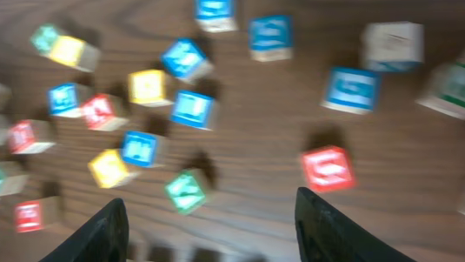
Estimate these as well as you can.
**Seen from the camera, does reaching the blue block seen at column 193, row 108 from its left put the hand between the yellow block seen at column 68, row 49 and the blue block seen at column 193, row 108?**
Yes

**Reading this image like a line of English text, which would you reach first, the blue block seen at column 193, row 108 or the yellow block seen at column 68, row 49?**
The yellow block

